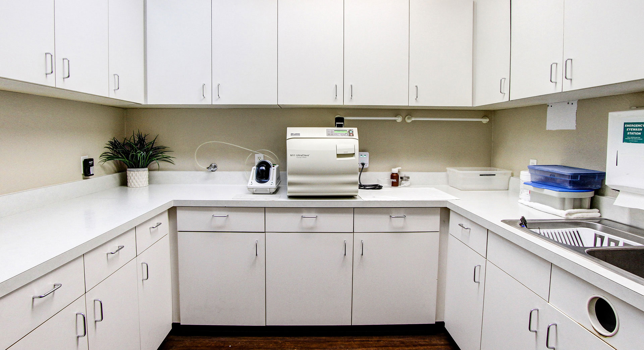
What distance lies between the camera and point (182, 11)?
2104mm

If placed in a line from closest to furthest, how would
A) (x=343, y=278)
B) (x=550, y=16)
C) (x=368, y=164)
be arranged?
(x=550, y=16)
(x=343, y=278)
(x=368, y=164)

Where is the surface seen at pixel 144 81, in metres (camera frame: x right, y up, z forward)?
(-1.16, 0.61, 2.14)

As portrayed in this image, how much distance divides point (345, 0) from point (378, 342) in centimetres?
216

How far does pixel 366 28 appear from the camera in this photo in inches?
83.4

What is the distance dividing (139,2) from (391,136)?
1.93m

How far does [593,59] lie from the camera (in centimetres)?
128

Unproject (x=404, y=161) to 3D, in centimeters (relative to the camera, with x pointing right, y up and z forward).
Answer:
(64, 11, 256)

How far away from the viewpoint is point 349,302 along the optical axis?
2018mm

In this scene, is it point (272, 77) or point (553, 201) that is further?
point (272, 77)

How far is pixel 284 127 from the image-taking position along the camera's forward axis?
2.50 m

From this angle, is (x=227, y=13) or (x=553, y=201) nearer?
(x=553, y=201)

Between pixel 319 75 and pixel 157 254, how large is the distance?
1.44m

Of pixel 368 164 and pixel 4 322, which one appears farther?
pixel 368 164

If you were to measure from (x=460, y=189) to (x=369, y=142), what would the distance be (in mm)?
740

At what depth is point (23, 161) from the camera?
5.39 ft

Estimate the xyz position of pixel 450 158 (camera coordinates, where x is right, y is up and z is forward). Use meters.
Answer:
(1.01, 0.13, 2.57)

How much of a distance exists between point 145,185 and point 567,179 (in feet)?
8.43

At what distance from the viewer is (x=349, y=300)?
2.02m

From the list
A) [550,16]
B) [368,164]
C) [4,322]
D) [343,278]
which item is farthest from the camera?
[368,164]

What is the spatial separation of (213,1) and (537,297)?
2.32m

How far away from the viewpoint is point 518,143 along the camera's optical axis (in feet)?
7.43

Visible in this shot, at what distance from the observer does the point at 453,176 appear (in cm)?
242
